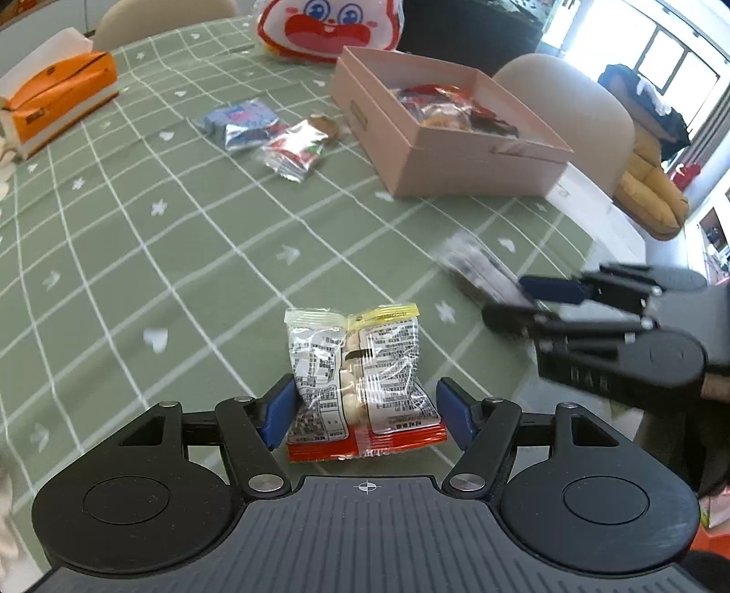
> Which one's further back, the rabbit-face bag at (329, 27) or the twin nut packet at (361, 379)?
The rabbit-face bag.
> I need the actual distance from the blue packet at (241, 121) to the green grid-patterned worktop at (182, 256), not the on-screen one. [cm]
Approx. 15.5 cm.
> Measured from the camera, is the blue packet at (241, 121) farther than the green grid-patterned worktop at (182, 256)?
Yes.
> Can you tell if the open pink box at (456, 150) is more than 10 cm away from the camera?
Yes.
